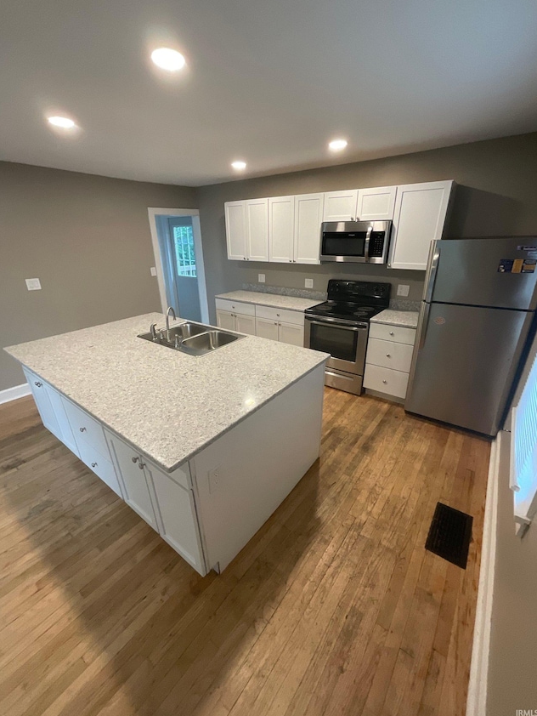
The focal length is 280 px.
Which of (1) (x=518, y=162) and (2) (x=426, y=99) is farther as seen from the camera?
(1) (x=518, y=162)

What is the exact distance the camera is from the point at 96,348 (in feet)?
6.64

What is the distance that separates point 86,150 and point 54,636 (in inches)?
131

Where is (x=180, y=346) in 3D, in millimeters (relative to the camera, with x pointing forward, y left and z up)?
(2205, 688, 92)

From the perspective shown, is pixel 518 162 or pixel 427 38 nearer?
pixel 427 38

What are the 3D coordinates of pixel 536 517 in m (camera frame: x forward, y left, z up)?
(1.00, -0.95, -0.56)

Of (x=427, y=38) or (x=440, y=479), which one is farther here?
(x=440, y=479)

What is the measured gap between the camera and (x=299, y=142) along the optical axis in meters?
2.37

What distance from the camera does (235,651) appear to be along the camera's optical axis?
121 cm

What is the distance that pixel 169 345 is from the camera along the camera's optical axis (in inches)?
84.2

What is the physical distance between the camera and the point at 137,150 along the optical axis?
2.49 metres

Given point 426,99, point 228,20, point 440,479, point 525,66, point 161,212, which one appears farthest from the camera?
point 161,212

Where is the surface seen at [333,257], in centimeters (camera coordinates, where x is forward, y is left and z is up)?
(311, -72, 112)

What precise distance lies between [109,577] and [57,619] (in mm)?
232

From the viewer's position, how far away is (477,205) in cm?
249

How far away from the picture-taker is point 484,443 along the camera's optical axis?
2.42 m

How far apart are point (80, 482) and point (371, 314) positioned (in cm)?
299

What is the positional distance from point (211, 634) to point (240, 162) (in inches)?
147

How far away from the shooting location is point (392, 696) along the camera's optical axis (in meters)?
1.09

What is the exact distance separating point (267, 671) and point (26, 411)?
125 inches

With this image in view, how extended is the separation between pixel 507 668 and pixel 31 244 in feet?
14.7

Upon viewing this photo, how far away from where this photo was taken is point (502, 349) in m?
2.17

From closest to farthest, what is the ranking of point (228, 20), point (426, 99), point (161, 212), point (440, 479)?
point (228, 20)
point (426, 99)
point (440, 479)
point (161, 212)
